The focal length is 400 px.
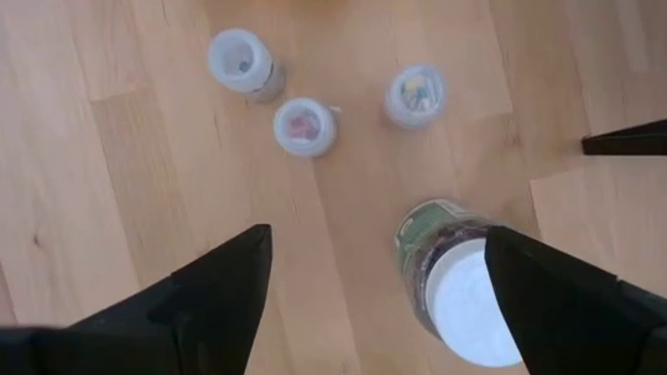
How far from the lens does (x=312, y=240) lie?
28.1 centimetres

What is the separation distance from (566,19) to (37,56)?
368mm

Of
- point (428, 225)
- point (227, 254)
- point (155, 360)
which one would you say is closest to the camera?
point (155, 360)

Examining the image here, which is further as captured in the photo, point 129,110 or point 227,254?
point 129,110

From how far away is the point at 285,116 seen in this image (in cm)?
21.6

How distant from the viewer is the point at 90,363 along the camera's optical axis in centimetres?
4.1

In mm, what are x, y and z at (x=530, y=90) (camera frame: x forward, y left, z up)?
(266, -134, 66)

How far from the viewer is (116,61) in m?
0.281

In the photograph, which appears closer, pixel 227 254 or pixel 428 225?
pixel 227 254

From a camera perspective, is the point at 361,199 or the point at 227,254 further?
the point at 361,199

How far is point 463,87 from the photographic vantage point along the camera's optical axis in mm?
268

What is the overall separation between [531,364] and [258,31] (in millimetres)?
257

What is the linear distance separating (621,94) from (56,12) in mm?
396

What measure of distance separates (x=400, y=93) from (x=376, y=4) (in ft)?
0.306

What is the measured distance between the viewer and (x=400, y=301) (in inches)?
11.00

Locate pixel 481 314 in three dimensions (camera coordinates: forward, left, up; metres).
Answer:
(0.164, -0.061, -0.052)

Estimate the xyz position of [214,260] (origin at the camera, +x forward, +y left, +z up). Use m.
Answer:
(0.080, 0.023, -0.014)

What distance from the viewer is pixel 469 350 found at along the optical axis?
16.6cm

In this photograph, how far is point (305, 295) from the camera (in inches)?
11.16

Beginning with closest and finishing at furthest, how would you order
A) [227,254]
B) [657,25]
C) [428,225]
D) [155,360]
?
1. [155,360]
2. [227,254]
3. [428,225]
4. [657,25]

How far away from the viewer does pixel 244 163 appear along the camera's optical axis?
11.04 inches

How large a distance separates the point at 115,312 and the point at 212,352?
17mm

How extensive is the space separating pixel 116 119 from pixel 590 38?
0.331 meters
